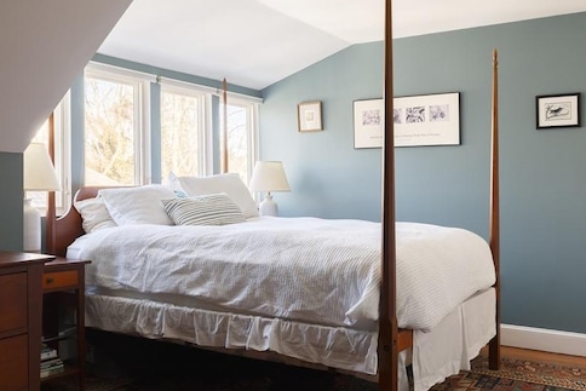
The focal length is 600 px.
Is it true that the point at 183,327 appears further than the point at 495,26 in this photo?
No

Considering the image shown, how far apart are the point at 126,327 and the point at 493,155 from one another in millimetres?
2273

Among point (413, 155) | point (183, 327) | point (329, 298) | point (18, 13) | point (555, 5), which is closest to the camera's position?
point (18, 13)

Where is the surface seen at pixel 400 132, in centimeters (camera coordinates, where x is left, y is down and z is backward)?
(-85, -50, -478)

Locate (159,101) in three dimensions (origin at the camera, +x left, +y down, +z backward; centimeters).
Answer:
(100, -71, -452)

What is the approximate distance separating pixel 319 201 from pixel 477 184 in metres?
1.38

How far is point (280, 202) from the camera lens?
5.44 m

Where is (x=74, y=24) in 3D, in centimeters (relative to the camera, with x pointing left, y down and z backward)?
(82, -64, -226)

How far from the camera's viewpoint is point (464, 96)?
4.50 metres

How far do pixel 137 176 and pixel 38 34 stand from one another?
2.27 m

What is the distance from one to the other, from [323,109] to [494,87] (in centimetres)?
192

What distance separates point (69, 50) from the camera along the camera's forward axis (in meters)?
2.34

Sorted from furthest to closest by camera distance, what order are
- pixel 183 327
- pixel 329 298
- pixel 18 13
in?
pixel 183 327
pixel 329 298
pixel 18 13

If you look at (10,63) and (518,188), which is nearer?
(10,63)

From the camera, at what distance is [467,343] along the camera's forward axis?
114 inches

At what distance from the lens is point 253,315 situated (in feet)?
9.07

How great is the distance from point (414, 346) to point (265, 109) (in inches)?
136

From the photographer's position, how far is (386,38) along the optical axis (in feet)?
7.62

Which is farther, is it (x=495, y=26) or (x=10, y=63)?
(x=495, y=26)

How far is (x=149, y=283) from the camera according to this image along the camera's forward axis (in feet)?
10.2

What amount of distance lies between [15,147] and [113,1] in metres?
0.78

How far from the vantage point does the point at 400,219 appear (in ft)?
15.9

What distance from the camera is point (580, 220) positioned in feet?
13.3
